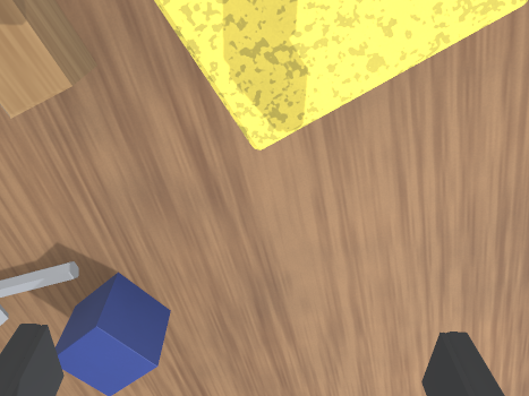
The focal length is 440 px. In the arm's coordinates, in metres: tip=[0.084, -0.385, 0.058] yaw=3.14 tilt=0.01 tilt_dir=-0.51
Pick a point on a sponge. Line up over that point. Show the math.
Sponge: pixel (331, 14)
Going straight down, the gripper lands at: (250, 182)
Gap right in the image ≈ 0.024 m
Gap up in the image ≈ 0.074 m
Image right, in the arm's axes = (cos(yaw), sin(yaw)) = (cos(3.14), sin(3.14)) = (-1.000, 0.002)
Image up, in the arm's axes = (-sin(yaw), cos(yaw)) = (-0.002, -1.000)
Move = gap right × image right + gap up × image up = 0.024 × (-1.000, 0.002) + 0.074 × (-0.002, -1.000) = (-0.024, -0.074) m
Goal = tip + move = (0.084, -0.385) + (-0.024, -0.074) = (0.060, -0.459) m
Length of the move = √((-0.024)² + (-0.074)²) = 0.078 m
Already lined up (within 0.02 m)? 0.078 ≥ 0.02, so no
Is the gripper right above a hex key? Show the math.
Hex key: pixel (15, 285)
Going straight down, the gripper lands at: (250, 182)
Gap right in the image ≈ -0.117 m
Gap up in the image ≈ -0.058 m
Image right, in the arm's axes = (cos(yaw), sin(yaw)) = (cos(3.14), sin(3.14)) = (-1.000, 0.002)
Image up, in the arm's axes = (-sin(yaw), cos(yaw)) = (-0.002, -1.000)
Move = gap right × image right + gap up × image up = -0.117 × (-1.000, 0.002) + (-0.058) × (-0.002, -1.000) = (0.117, 0.058) m
Goal = tip + move = (0.084, -0.385) + (0.117, 0.058) = (0.201, -0.327) m
Length of the move = √(0.117² + 0.058²) = 0.131 m
Lined up (within 0.02 m)? 0.131 ≥ 0.02, so no
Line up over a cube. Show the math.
Cube: pixel (113, 336)
Going straight down, the gripper lands at: (250, 182)
Gap right in the image ≈ -0.061 m
Gap up in the image ≈ -0.062 m
Image right, in the arm's axes = (cos(yaw), sin(yaw)) = (cos(3.14), sin(3.14)) = (-1.000, 0.002)
Image up, in the arm's axes = (-sin(yaw), cos(yaw)) = (-0.002, -1.000)
Move = gap right × image right + gap up × image up = -0.061 × (-1.000, 0.002) + (-0.062) × (-0.002, -1.000) = (0.061, 0.062) m
Goal = tip + move = (0.084, -0.385) + (0.061, 0.062) = (0.145, -0.323) m
Length of the move = √(0.061² + 0.062²) = 0.087 m
Already lined up (within 0.02 m)? 0.087 ≥ 0.02, so no
